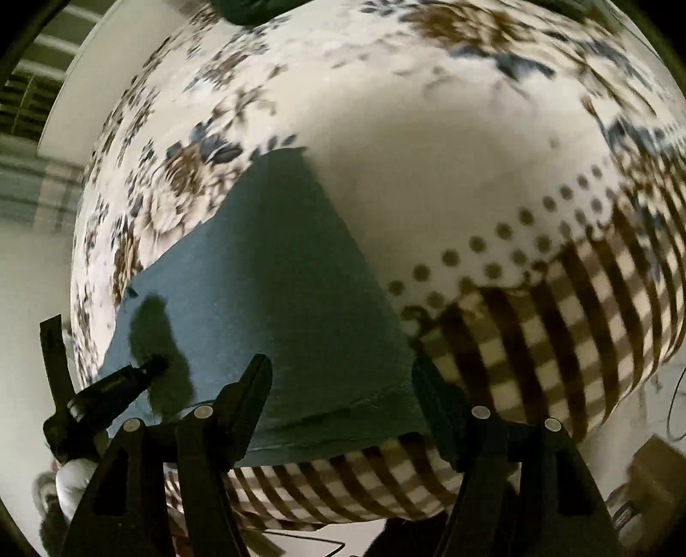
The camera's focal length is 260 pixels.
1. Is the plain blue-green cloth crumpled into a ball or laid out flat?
Laid out flat
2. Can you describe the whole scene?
A wide-angle view looks down at a bed covered with a spread that mixes flowers, dots and brown checks. A blue-green cloth rests on it, and black gripper parts reach in from the bottom and left. Pale floor and a brown box can be seen at the lower right.
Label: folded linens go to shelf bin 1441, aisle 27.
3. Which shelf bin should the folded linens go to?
The folded linens should go to shelf bin 1441.
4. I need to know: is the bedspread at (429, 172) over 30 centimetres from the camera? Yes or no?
No
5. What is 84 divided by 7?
12
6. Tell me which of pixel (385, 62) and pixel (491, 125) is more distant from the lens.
pixel (385, 62)
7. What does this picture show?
A plain blue-green piece of fabric lies on a patterned bedspread, with dark gripper parts in the foreground.
